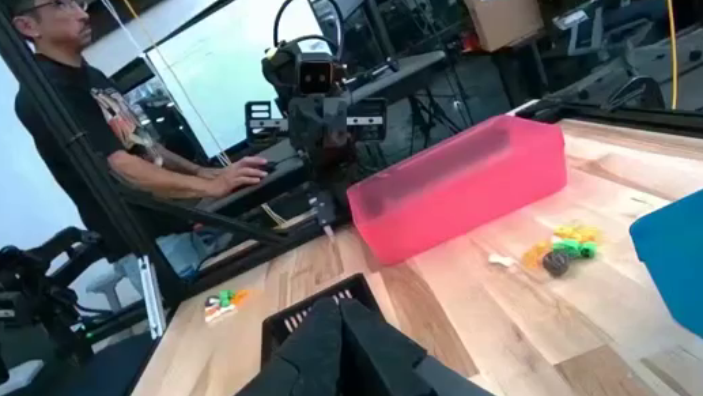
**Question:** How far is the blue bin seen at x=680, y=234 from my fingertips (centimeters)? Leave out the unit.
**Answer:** 24.1

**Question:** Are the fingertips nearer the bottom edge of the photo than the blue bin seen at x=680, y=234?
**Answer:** yes

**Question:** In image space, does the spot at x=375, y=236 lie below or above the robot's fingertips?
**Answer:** above

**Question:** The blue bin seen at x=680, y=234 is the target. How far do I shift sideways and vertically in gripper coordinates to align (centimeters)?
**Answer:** 19.9 to the right, then 2.7 down

